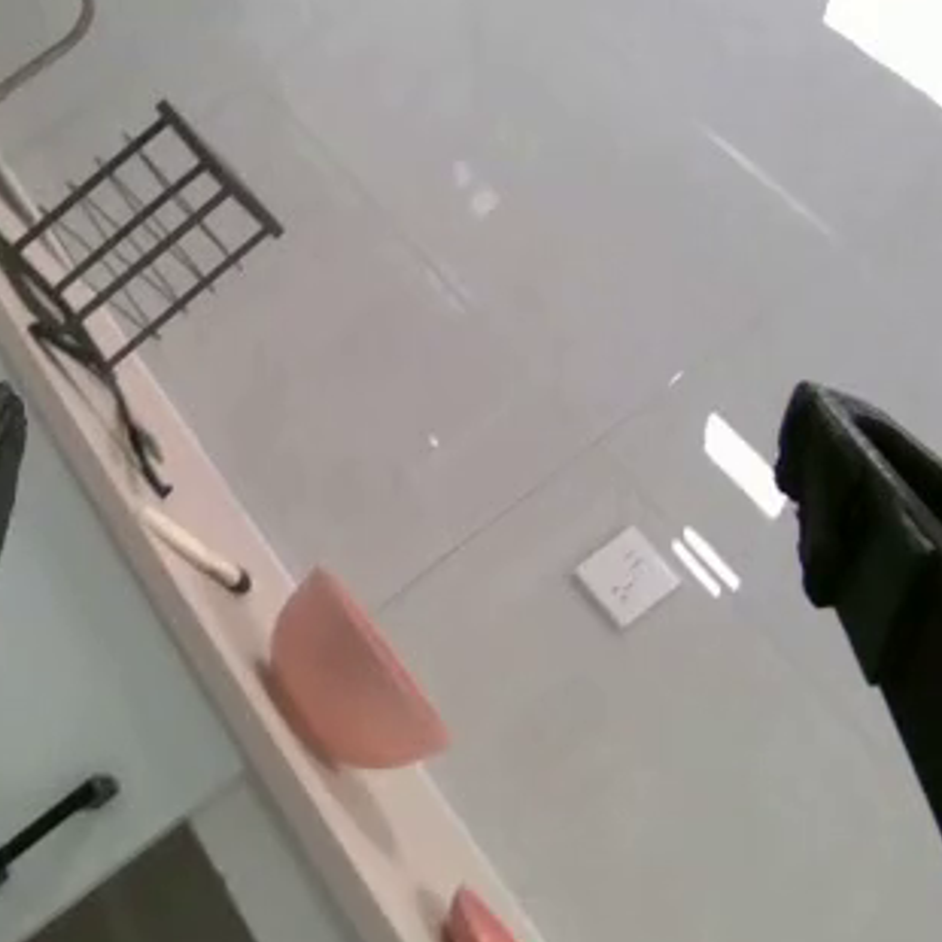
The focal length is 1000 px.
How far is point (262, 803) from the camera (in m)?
0.55
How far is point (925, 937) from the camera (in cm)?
92.6
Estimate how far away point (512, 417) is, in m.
1.23
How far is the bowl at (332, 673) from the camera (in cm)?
60.8
